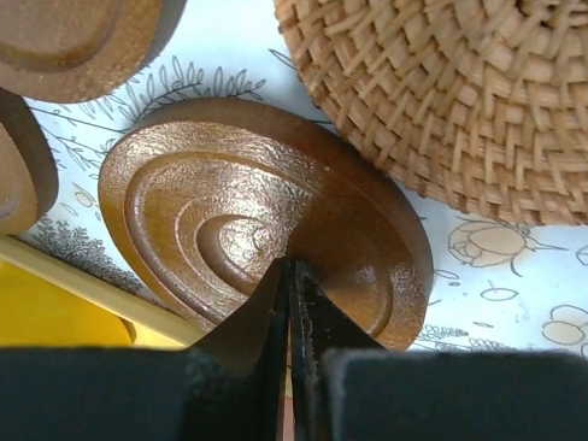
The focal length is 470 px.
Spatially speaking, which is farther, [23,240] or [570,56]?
[23,240]

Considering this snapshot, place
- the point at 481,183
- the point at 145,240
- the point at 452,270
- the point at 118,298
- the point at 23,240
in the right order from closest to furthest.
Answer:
1. the point at 481,183
2. the point at 452,270
3. the point at 145,240
4. the point at 118,298
5. the point at 23,240

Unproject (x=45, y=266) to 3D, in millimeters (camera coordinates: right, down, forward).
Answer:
(-113, 21, 213)

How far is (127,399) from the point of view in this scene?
0.107 ft

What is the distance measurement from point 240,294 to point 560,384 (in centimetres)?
13.8

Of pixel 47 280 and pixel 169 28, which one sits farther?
pixel 47 280

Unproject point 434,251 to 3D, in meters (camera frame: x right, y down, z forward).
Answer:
(0.038, 0.008, 0.130)

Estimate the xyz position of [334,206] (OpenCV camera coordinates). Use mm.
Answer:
(10, -3, 116)

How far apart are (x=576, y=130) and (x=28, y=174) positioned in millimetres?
167

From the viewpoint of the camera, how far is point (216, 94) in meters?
0.12

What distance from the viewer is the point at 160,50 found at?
0.12 m

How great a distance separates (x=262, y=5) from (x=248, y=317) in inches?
2.59

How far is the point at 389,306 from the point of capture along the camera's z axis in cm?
13.4

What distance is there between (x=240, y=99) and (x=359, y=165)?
0.115 ft

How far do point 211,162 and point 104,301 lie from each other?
0.384 ft

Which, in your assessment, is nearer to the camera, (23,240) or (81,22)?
(81,22)

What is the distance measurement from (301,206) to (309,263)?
22 millimetres

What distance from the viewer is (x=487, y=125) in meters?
0.10

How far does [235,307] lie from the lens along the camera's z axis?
17.3 centimetres

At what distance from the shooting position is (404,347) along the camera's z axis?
147 mm

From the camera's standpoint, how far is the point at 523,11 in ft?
0.27

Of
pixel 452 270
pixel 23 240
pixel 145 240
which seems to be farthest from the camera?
pixel 23 240

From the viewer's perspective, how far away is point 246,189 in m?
0.12
